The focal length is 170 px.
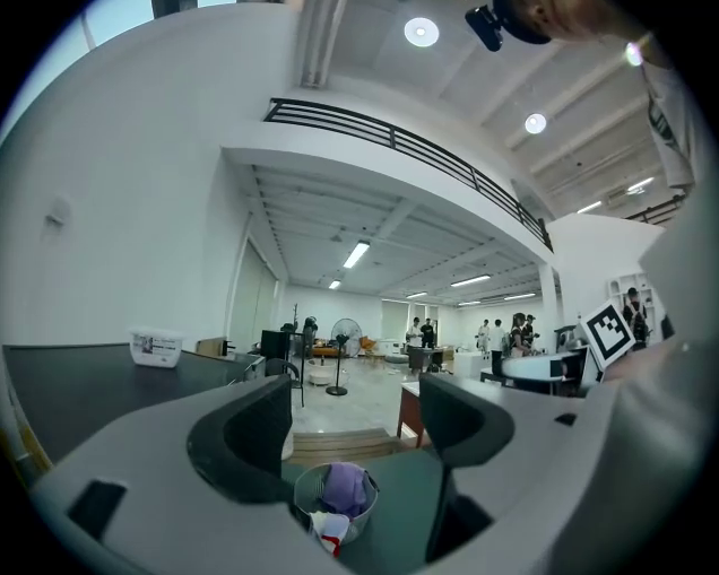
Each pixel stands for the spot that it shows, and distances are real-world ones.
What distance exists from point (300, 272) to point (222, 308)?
136.94 inches

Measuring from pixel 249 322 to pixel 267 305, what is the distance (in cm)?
125.7

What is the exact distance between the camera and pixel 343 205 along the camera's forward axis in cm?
224.1

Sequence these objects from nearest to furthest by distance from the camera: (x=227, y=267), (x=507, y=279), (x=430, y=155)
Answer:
(x=227, y=267), (x=430, y=155), (x=507, y=279)

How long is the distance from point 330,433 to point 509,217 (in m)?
3.760

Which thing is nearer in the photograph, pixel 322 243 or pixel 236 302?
pixel 236 302

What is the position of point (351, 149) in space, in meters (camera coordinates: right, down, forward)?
(-0.075, -1.310, 1.371)

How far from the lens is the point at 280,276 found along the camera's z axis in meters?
4.890

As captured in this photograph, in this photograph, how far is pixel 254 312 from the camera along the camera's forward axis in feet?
11.094

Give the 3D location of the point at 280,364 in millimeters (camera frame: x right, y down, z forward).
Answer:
(-1209, 1184, 2354)

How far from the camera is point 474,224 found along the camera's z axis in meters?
1.912

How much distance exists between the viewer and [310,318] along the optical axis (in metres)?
4.982

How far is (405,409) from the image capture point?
138.5 centimetres

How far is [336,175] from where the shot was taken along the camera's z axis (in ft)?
4.819

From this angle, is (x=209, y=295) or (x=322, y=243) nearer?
(x=209, y=295)

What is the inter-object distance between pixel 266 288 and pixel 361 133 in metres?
3.883

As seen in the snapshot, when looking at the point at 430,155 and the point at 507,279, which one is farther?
the point at 507,279

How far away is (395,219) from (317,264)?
272.7 cm

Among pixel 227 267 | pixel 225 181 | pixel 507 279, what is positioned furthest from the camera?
pixel 507 279

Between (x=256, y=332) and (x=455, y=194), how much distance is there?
14.583 feet

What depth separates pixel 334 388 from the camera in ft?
9.842

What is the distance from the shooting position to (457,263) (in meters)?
3.570

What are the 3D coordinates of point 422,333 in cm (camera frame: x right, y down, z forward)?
(189.3, 139.3, 488.5)
